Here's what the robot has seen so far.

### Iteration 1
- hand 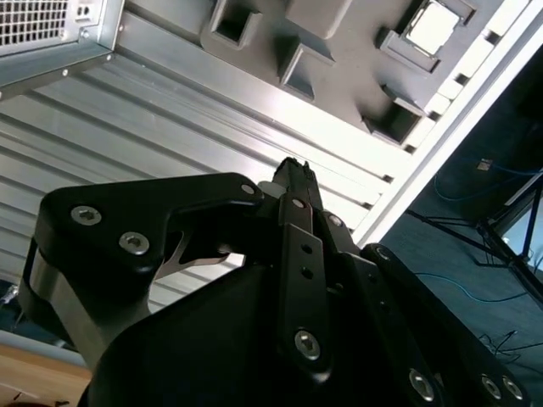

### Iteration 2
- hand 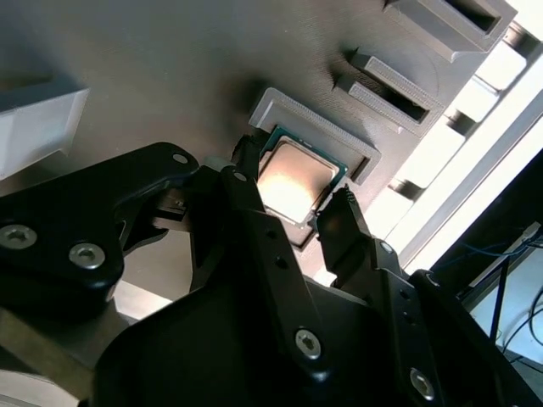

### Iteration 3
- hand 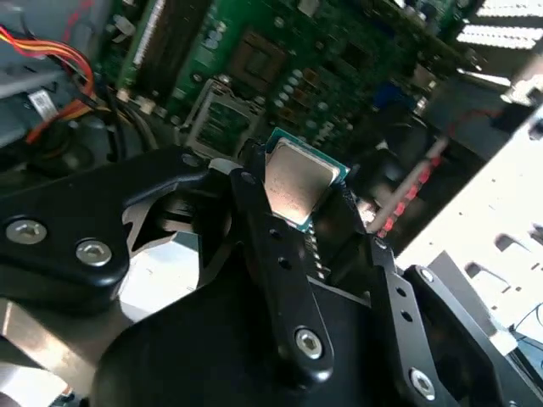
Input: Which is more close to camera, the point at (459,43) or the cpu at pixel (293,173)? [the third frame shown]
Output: The cpu at pixel (293,173)
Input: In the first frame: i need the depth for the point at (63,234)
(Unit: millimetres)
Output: 70 millimetres
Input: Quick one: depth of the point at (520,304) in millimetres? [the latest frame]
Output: 447 millimetres
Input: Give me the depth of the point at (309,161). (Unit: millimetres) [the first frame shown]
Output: 367 millimetres
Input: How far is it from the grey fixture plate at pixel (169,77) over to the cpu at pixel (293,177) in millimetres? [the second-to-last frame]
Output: 68 millimetres
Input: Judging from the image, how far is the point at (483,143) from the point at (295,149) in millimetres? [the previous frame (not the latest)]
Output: 96 millimetres
